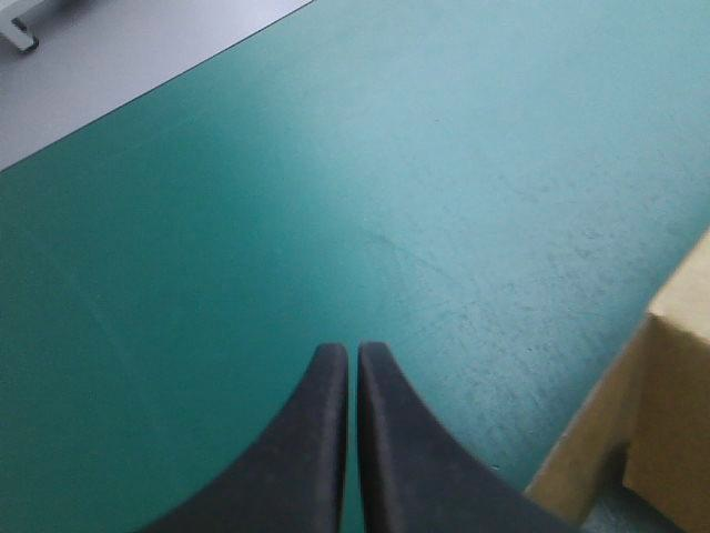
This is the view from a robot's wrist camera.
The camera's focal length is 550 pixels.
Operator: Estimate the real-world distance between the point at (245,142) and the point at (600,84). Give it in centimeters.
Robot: 28.0 cm
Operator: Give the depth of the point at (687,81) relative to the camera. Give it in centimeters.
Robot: 39.9 cm
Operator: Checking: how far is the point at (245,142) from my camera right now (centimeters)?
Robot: 46.0 cm
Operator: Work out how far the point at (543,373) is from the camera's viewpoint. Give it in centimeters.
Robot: 33.9 cm
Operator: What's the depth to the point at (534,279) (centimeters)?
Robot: 36.3 cm
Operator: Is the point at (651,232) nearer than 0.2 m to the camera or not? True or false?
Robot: false
